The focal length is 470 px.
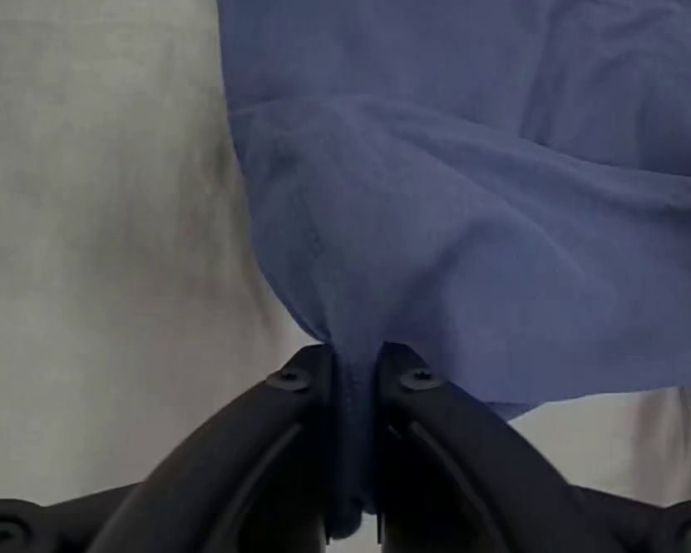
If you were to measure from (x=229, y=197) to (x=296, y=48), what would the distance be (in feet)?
0.31

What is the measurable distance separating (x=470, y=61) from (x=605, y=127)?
0.10 m

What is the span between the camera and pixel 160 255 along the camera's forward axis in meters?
0.21

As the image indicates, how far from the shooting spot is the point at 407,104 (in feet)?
0.75

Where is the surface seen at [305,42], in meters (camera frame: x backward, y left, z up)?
(-0.242, 0.023, 0.130)

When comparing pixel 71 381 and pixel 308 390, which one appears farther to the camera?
pixel 71 381

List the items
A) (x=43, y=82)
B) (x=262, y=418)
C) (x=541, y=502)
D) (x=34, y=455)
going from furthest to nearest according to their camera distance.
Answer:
(x=43, y=82), (x=34, y=455), (x=262, y=418), (x=541, y=502)

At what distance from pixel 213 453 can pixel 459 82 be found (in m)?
0.24

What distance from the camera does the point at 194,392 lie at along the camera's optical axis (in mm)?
204

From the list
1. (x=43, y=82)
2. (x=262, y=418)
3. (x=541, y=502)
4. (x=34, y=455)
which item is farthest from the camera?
(x=43, y=82)

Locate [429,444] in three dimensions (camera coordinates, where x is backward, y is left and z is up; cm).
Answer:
(-7.9, -1.4, -2.9)

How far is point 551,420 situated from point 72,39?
344mm

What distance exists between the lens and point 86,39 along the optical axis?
0.751 ft

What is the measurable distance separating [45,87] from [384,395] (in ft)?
0.82

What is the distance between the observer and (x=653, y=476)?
0.760ft

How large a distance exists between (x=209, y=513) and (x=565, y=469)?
220 millimetres

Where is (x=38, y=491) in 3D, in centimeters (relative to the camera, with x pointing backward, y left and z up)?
(-17.9, 13.5, -10.8)

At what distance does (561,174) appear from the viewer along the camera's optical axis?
0.23 metres

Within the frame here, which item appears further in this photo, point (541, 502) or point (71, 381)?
point (71, 381)

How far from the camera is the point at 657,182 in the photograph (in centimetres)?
25.0

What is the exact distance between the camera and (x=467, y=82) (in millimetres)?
250

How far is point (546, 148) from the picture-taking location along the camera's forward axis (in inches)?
9.07
